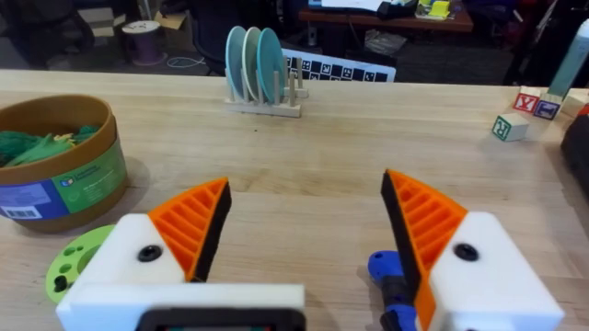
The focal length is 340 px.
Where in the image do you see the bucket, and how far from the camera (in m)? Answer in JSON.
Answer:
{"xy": [55, 175], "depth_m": 0.310}

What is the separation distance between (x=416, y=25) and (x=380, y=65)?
0.749 ft

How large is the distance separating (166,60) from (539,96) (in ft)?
9.69

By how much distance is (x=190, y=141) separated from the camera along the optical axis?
492 millimetres

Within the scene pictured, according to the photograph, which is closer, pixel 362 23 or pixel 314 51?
pixel 362 23

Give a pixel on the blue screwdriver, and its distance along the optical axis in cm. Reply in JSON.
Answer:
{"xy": [391, 275], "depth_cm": 28.5}

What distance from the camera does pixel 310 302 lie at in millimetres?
301

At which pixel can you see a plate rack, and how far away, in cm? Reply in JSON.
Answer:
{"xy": [265, 108], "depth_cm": 54.0}

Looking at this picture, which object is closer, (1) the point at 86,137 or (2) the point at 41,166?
(2) the point at 41,166

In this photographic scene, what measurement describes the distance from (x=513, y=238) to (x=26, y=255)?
0.50 metres

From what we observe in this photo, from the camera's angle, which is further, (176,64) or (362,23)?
(176,64)

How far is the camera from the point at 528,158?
0.46m

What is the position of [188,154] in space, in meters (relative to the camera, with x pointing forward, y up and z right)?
(0.468, 0.009, -0.153)

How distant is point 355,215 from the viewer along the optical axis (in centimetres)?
38.0

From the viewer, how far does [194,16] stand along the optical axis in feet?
5.72

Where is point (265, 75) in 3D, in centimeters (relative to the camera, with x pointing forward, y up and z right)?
(50.5, 12.7, -4.9)

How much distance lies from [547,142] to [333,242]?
0.37m

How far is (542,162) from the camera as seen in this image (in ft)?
1.49

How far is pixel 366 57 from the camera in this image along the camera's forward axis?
4.973ft

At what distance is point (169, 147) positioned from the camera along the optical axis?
0.48 m
